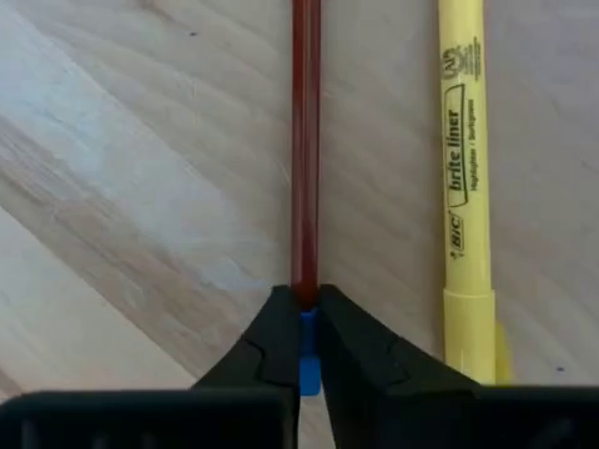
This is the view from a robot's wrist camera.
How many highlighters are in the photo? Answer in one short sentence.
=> There is one highlighter.
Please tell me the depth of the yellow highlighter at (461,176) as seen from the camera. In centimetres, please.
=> 8.5
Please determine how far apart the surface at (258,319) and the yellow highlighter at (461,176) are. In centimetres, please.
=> 5.1
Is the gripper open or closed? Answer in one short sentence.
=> The gripper is closed, or nearly so, with its finger tips together.
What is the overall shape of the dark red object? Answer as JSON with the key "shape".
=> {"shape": "long, thin and straight"}
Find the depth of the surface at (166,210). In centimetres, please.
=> 9.0
